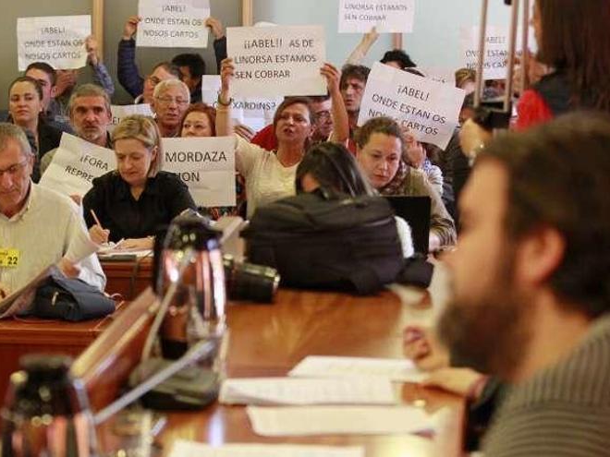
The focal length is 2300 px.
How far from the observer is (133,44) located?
1532 cm

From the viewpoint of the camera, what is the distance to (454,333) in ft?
9.20

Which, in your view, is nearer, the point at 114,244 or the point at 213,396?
the point at 213,396

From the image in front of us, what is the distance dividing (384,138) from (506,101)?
5.02 metres

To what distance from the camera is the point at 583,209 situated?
2.59m

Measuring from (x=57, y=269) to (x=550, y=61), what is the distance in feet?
8.80

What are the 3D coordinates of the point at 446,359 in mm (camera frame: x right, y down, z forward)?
(276, 255, 4465)

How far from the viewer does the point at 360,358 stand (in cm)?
468

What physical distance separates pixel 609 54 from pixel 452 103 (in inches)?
245

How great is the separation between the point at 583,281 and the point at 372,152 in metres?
6.95

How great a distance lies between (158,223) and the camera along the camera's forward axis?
10.1 metres

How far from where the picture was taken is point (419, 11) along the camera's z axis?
52.5 ft

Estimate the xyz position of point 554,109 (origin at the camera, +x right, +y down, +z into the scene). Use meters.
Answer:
(0.54, -0.26, 5.01)

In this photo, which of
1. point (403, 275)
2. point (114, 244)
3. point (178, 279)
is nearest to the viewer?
point (178, 279)

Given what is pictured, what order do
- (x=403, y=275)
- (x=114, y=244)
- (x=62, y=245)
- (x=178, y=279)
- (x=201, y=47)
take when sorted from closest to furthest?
(x=178, y=279) → (x=403, y=275) → (x=62, y=245) → (x=114, y=244) → (x=201, y=47)

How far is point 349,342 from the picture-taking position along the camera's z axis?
504 cm

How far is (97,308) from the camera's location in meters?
7.30

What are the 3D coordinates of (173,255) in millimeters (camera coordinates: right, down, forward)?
(-245, 50, 4286)

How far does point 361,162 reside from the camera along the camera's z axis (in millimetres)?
9675

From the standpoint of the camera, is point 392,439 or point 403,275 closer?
point 392,439

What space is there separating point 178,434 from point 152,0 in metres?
11.4

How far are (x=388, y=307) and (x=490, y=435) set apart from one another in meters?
3.26

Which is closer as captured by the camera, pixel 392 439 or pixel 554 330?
pixel 554 330
